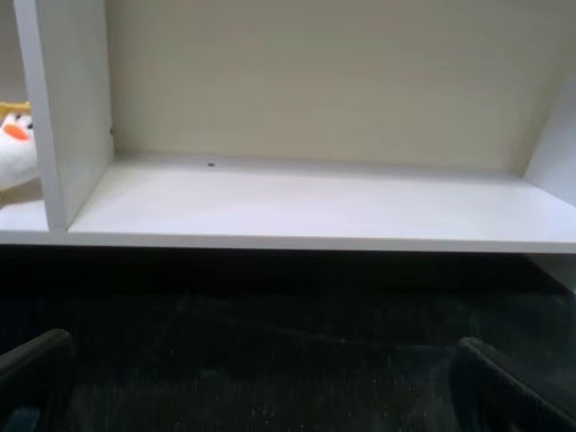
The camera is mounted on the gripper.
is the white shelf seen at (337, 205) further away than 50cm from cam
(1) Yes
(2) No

2

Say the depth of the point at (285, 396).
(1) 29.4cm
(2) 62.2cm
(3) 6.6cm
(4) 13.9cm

1

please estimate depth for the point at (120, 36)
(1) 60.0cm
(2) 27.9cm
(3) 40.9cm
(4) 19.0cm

3

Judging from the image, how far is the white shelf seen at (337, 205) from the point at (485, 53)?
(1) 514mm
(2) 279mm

2

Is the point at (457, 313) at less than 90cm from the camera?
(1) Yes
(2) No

1

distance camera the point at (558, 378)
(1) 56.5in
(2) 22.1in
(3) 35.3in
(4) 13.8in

4

